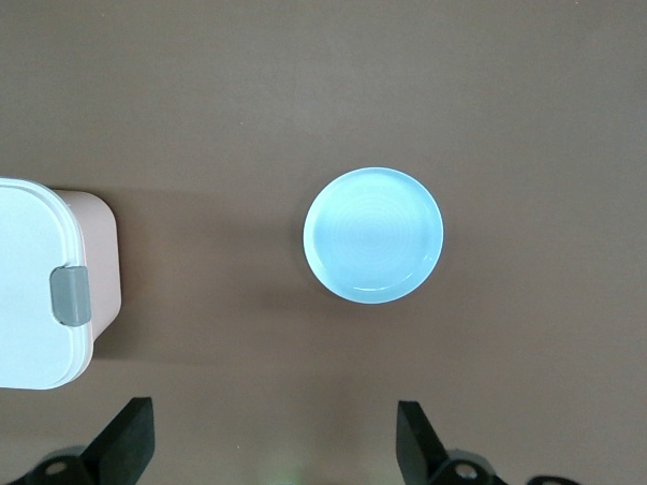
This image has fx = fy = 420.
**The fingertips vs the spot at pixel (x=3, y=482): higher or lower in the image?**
Higher

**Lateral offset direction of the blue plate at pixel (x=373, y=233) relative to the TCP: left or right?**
Right

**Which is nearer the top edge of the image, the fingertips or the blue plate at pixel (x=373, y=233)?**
The blue plate at pixel (x=373, y=233)

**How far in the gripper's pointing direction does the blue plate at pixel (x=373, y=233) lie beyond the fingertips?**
40.6 centimeters

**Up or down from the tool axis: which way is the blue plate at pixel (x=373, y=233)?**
Up

